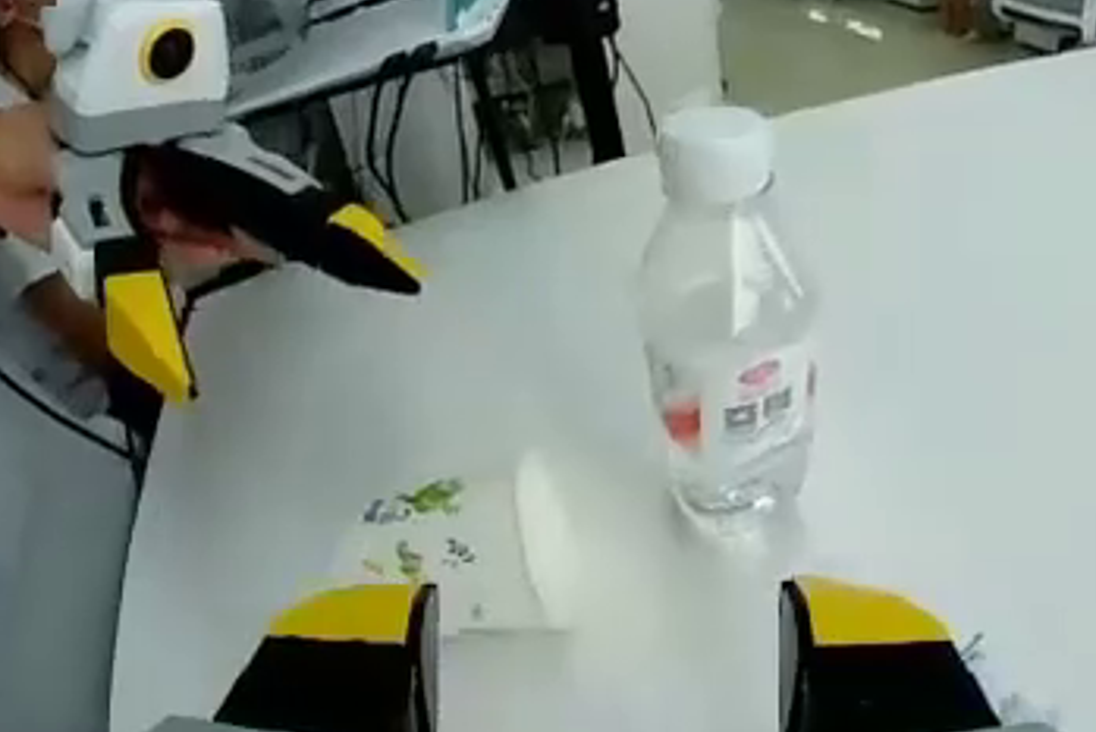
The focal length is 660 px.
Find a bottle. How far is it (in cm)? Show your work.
Position in the image: (730, 306)
Edge pixels: (645, 330), (816, 301)
Apparent span = √((816 − 645)² + (330 − 301)²) = 173 px
Real span ≈ 5.4 cm
Distance from the camera = focal length × real span / apparent span = 660 × 5.4 / 173 = 20.6 cm
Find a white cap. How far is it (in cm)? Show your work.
Position in the image: (717, 152)
Edge pixels: (661, 155), (770, 155)
Apparent span = 770 − 661 = 109 px
Real span ≈ 3.0 cm
Distance from the camera = focal length × real span / apparent span = 660 × 3.0 / 109 = 18.2 cm
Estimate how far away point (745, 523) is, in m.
0.256
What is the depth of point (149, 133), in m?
0.224
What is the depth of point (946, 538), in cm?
23.5
